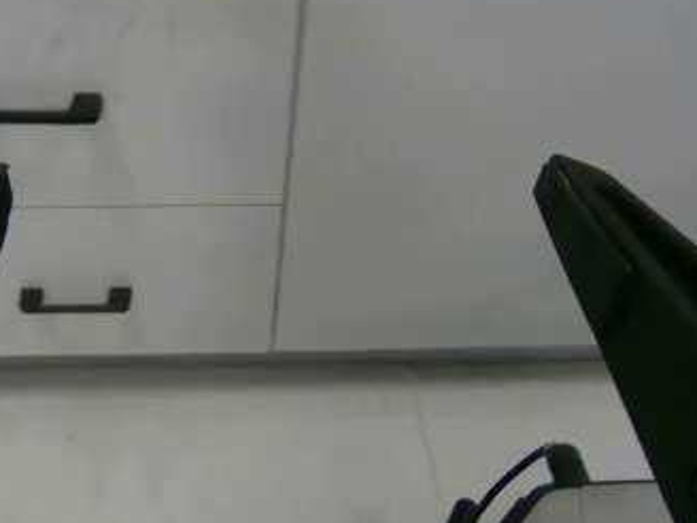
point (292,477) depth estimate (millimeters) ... 760
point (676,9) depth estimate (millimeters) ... 496
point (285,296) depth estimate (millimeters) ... 665
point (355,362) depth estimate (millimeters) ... 858
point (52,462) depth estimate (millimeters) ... 720
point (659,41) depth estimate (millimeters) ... 515
